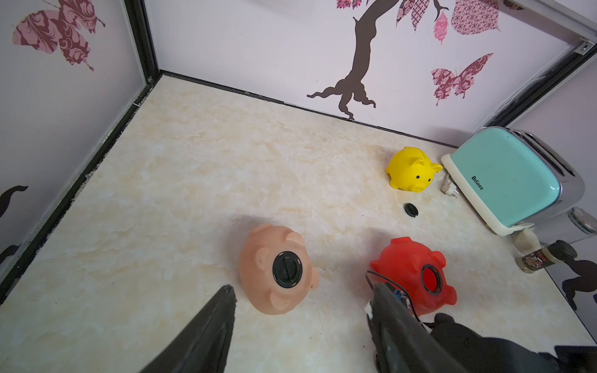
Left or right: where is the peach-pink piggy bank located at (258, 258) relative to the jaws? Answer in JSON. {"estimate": "left"}
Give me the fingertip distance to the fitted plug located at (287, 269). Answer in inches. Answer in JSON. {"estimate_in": 7.9}
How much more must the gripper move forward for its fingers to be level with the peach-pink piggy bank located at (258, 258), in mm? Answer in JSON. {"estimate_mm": 132}
